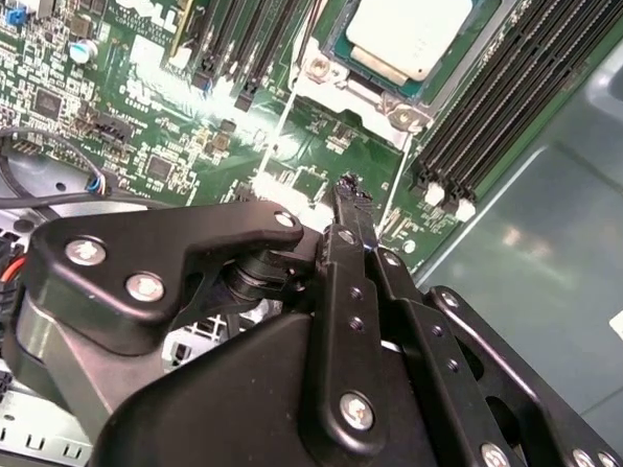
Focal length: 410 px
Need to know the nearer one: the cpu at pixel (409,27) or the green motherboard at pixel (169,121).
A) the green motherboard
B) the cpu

B

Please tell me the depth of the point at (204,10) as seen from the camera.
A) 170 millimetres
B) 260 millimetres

A

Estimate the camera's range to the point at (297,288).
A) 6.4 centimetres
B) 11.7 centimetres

B

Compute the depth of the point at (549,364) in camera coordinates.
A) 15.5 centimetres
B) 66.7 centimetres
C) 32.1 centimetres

A

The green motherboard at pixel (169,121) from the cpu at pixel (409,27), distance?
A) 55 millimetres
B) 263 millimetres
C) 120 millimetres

C

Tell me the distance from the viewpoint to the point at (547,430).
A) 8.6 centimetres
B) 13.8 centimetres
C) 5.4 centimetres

A

